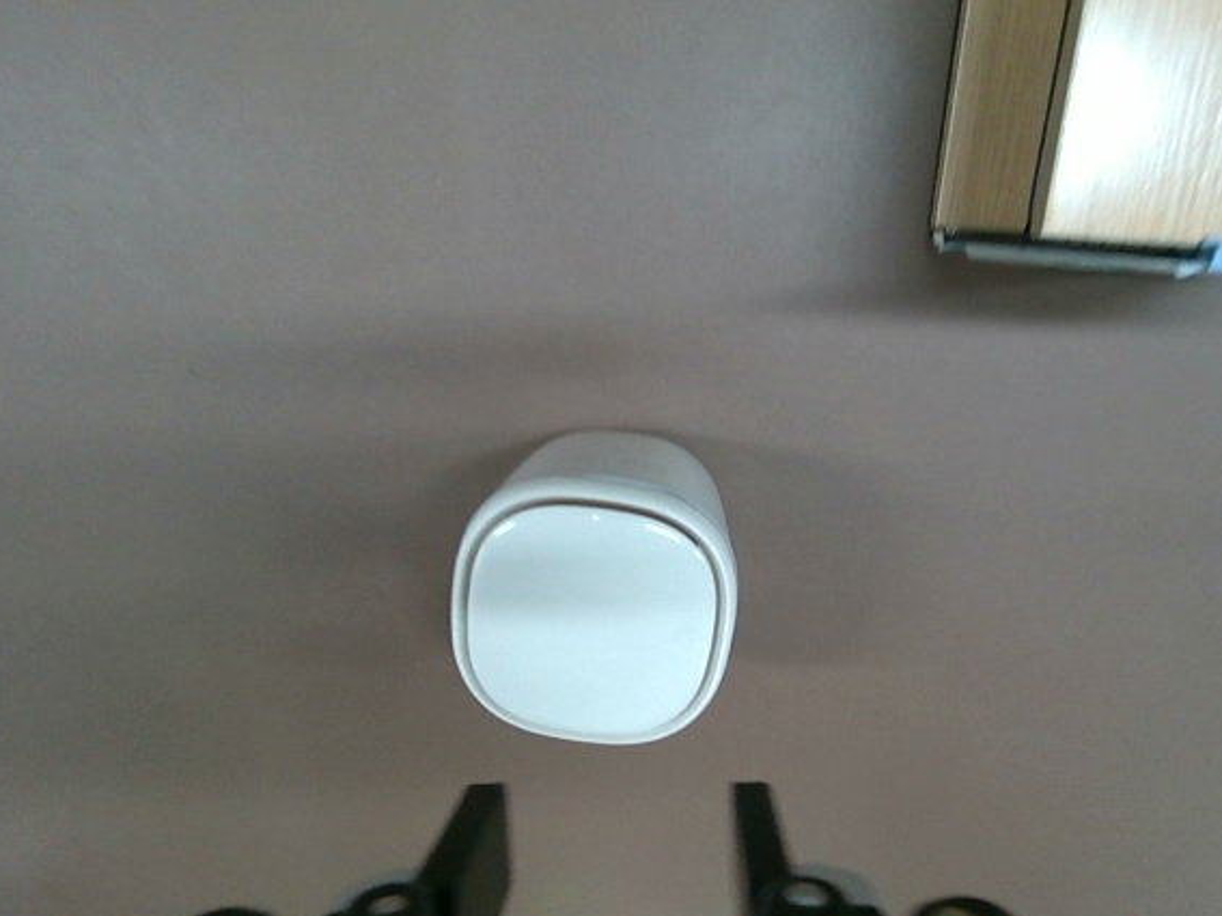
**Question:** Is the lid at (593, 602) more than 3 inches wide, edge to edge? Yes or no?
**Answer:** Yes.

